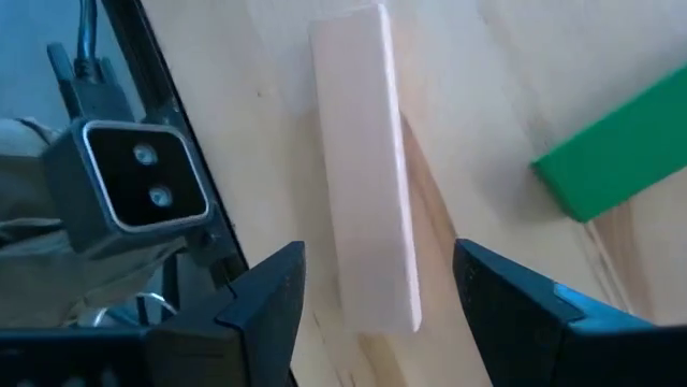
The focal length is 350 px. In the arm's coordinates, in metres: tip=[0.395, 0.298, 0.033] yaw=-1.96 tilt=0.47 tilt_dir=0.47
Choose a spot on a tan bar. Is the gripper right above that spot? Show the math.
Tan bar: at (365, 183)
Where the gripper would land: (399, 240)
Offset right in the picture: about -0.013 m
Offset up in the picture: about 0.022 m
Picture right, in the arm's axes = (cos(yaw), sin(yaw)) = (cos(-1.96), sin(-1.96)) = (-0.379, -0.925)
Picture up, in the arm's axes = (-sin(yaw), cos(yaw)) = (0.925, -0.379)
Move = offset right * picture right + offset up * picture up = -0.013 * (-0.379, -0.925) + 0.022 * (0.925, -0.379) = (0.025, 0.004) m
Goal = tip + move = (0.395, 0.298) + (0.025, 0.004) = (0.420, 0.302) m
Distance to move = sqrt(0.025^2 + 0.004^2) = 0.025 m
Lined up (within 0.02 m)? 0.025 >= 0.02, so no
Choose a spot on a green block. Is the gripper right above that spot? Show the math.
Green block: at (623, 156)
Where the gripper would land: (399, 240)
Offset right in the picture: about 0.070 m
Offset up in the picture: about 0.031 m
Picture right, in the arm's axes = (cos(yaw), sin(yaw)) = (cos(-1.96), sin(-1.96)) = (-0.379, -0.925)
Picture up, in the arm's axes = (-sin(yaw), cos(yaw)) = (0.925, -0.379)
Move = offset right * picture right + offset up * picture up = 0.070 * (-0.379, -0.925) + 0.031 * (0.925, -0.379) = (0.002, -0.076) m
Goal = tip + move = (0.395, 0.298) + (0.002, -0.076) = (0.397, 0.222) m
Distance to move = sqrt(0.002^2 + (-0.076)^2) = 0.076 m
Lined up (within 0.02 m)? 0.076 >= 0.02, so no
